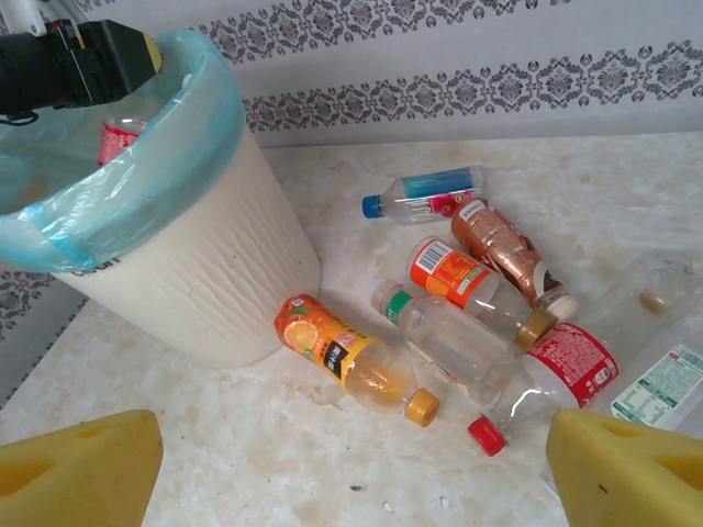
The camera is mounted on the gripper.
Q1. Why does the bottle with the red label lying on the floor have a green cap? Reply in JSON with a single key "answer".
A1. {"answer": "Its cap is not green; it is red."}

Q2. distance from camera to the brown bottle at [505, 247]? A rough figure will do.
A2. 44 centimetres

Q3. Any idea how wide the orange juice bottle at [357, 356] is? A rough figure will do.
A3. 6 centimetres

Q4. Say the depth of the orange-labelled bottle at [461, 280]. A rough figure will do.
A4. 43 centimetres

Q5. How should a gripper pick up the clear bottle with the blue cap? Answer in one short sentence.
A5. Grip it gently around the middle so its thin sides don't get crushed.

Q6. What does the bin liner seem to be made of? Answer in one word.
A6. Plastic

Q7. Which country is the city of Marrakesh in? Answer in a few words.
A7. It is in Morocco.

